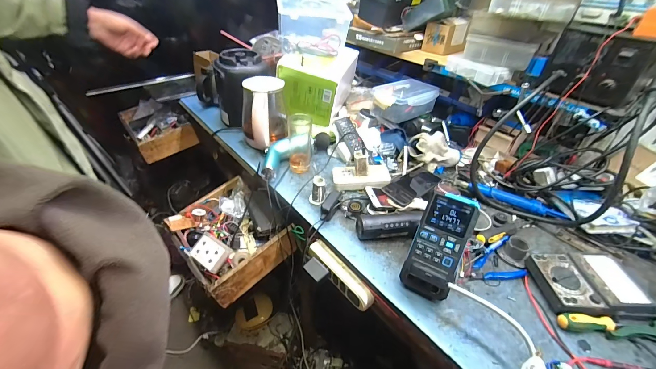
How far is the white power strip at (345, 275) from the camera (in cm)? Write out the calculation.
Edges: (311, 243), (370, 306)
Physical size across the line of sight ≈ 18.3 cm
Apparent size = √((370 - 311)² + (306 - 243)²) = 86 px
Focal length ≈ 280 px
Depth = focal length × physical size / apparent size = 280 × 18.3 / 86 = 59.6 cm
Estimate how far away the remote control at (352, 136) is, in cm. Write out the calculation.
Edges: (344, 117), (364, 154)
Physical size across the line of sight ≈ 12.6 cm
Apparent size = √((364 - 344)² + (154 - 117)²) = 42 px
Depth = focal length × physical size / apparent size = 280 × 12.6 / 42 = 84.0 cm
